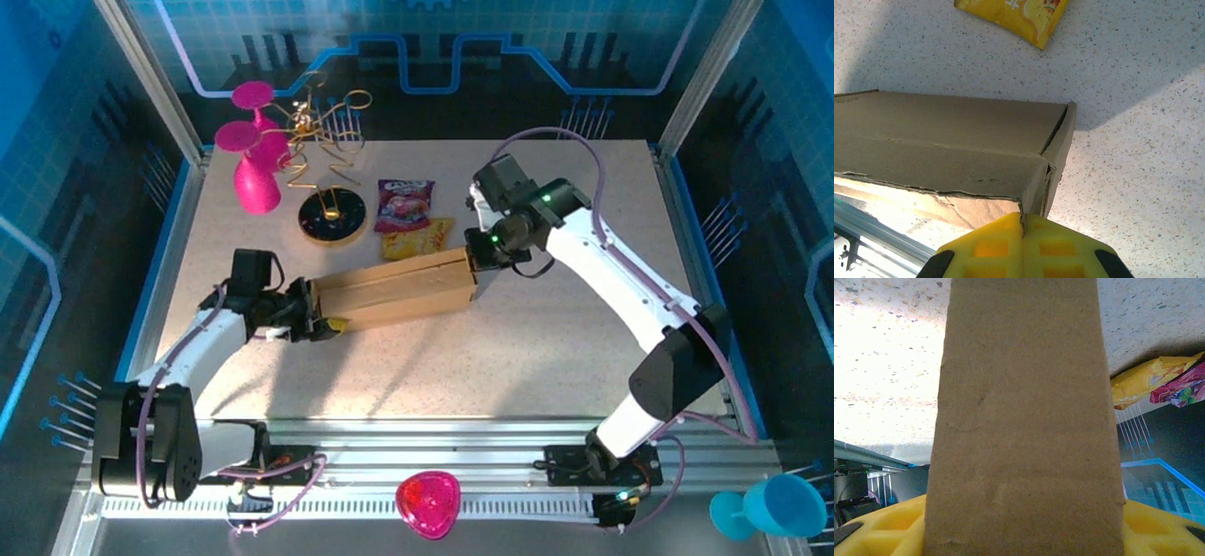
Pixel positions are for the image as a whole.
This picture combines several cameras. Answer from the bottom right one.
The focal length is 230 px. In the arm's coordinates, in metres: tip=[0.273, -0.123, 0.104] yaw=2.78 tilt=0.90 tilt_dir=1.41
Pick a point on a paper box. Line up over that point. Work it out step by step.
Paper box: pixel (1019, 423)
Where the gripper would land: (977, 302)
Offset right in the image ≈ 0.005 m
Offset up in the image ≈ 0.040 m (measured parallel to the ground, though from here the point appears below the landing spot)
Image right, in the arm's axes = (cos(yaw), sin(yaw)) = (cos(2.78), sin(2.78)) = (-0.935, 0.354)
Image up, in the arm's axes = (-sin(yaw), cos(yaw)) = (-0.354, -0.935)
Move = offset right · image right + offset up · image up = 0.005 · (-0.935, 0.354) + 0.040 · (-0.354, -0.935) = (-0.019, -0.036) m
Target = tip + move = (0.273, -0.123) + (-0.019, -0.036) = (0.254, -0.159) m
Length of the move = √((-0.019)² + (-0.036)²) = 0.041 m
Lined up before the move (within 0.02 m)? 0.041 ≥ 0.02, so no
